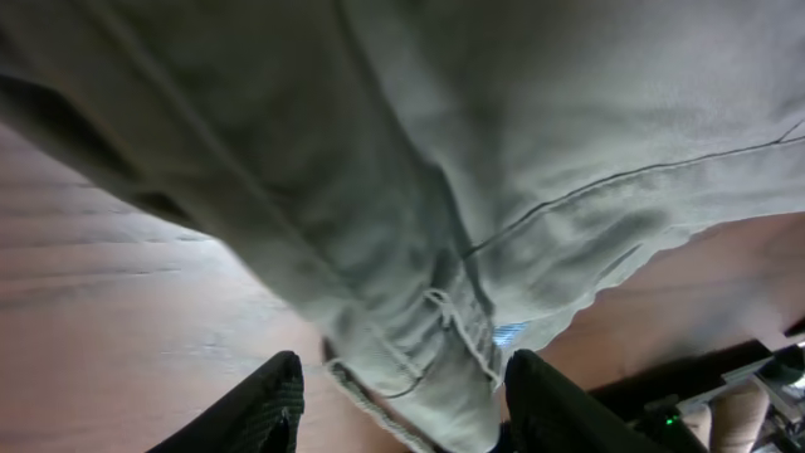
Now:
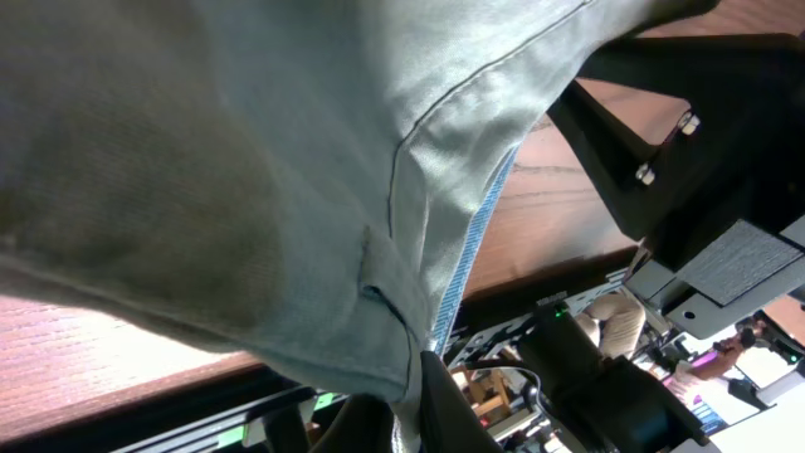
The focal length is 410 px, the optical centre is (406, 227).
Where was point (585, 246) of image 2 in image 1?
[694, 347]
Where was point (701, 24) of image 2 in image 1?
out of view
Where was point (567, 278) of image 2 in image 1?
[677, 378]
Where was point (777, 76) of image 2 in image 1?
out of view
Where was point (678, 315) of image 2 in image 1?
moved
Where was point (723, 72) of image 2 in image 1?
out of view
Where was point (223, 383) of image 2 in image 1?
out of view
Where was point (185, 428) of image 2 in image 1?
out of view
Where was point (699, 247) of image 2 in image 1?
moved
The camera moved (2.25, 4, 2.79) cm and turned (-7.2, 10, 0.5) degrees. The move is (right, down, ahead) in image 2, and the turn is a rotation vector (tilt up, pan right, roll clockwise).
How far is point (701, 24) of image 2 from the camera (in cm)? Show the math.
In image 1: out of view, so can't triangulate
Depth by eye ≈ 20.8 cm
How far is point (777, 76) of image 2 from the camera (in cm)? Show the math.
In image 1: out of view, so can't triangulate
Depth by eye ≈ 10.2 cm
